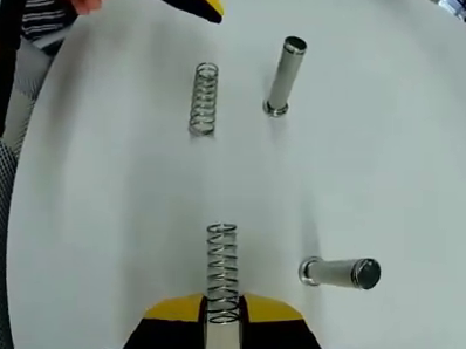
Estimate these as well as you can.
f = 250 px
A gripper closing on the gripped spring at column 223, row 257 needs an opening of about 0.015 m.
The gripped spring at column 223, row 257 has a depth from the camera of 0.128 m.
